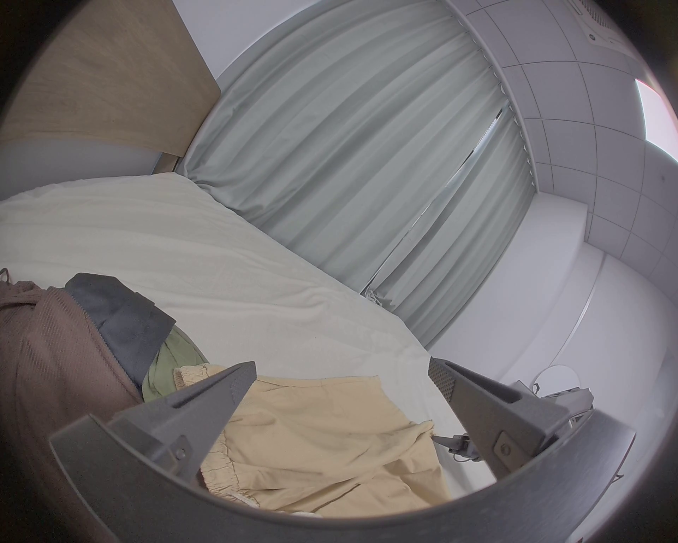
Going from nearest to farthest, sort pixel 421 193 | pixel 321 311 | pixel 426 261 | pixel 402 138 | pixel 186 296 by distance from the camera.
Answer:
pixel 186 296 → pixel 321 311 → pixel 402 138 → pixel 421 193 → pixel 426 261

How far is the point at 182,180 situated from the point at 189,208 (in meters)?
0.328

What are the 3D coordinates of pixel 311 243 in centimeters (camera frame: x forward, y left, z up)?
(113.0, 16.9, 17.9)

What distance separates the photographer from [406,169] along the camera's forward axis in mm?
1071

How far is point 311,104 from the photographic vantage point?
758 mm

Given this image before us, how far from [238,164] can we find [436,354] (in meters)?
2.530

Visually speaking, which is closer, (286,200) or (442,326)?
(286,200)

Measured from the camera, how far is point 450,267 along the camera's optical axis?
156.0 centimetres

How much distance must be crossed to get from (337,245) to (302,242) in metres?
0.227

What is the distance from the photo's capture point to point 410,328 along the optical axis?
1.732 m

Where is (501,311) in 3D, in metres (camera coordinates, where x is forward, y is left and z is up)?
(1.614, -1.828, -0.450)

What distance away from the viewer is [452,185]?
1.217 metres

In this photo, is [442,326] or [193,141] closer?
[193,141]

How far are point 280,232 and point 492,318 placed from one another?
2.306 meters

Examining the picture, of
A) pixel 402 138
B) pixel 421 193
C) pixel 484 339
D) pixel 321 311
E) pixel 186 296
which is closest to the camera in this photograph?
pixel 186 296

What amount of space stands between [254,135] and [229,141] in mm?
138

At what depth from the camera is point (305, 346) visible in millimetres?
405

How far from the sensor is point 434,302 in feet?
5.463

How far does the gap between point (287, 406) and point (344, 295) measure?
2.646ft

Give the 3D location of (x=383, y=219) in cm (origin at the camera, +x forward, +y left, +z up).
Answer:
(117.9, -29.6, 35.2)

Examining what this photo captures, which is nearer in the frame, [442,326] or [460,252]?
[460,252]

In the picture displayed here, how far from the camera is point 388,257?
53.03 inches

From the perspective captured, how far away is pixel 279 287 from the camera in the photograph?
0.562 meters
